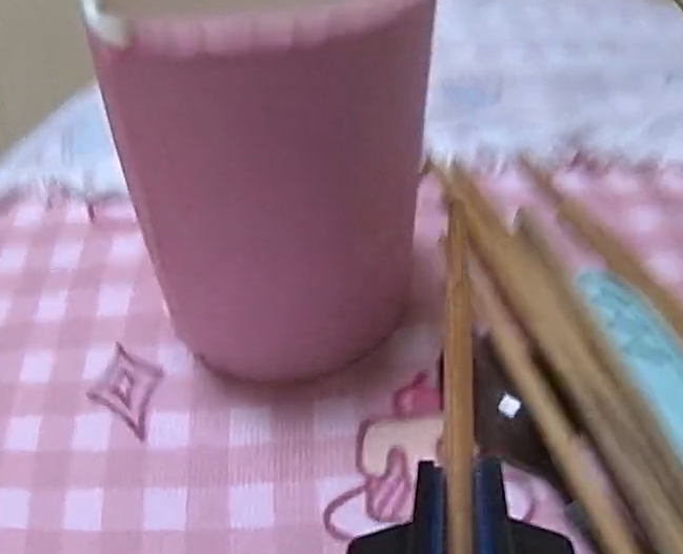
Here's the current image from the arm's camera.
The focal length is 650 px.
(1) Which object lies further away from the lens, the pink cup at column 268, row 162 or the spot at column 397, row 393?
Solution: The spot at column 397, row 393
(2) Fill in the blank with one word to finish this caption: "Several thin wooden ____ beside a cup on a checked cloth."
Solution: Sticks
(3) How far does the camera sit from the pink checked tablecloth at column 26, row 477? Write numbers in words.
Solution: Seventeen centimetres
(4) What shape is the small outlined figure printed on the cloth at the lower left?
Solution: It is a four-pointed star or diamond shape.
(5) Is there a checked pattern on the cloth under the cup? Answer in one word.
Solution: Yes
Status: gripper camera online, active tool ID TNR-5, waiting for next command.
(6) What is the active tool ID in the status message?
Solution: TNR-5
(7) The spot at column 132, row 76 is how far from the camera? Write numbers in words.
Solution: Twelve centimetres
(8) Let me know the depth of the spot at column 418, row 55. Write numbers in words.
Solution: Thirteen centimetres
